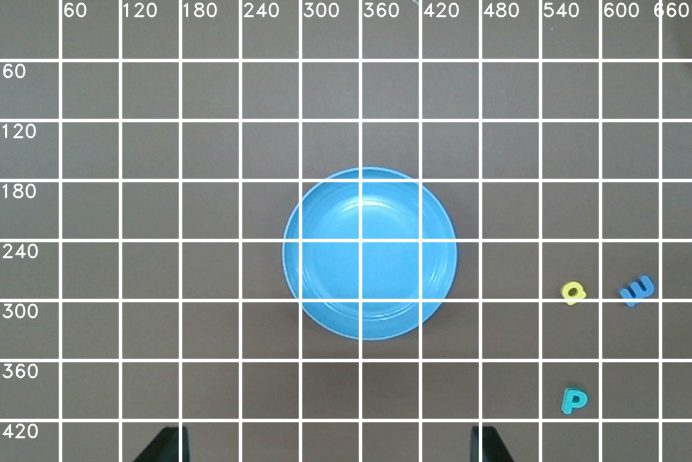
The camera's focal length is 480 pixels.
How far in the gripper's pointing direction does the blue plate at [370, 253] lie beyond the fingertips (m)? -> In the gripper's forward direction, the gap from the tips to the blue plate at [370, 253] measures 0.401 m.
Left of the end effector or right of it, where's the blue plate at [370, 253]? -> In the photo, the blue plate at [370, 253] is found to the right of the gripper.
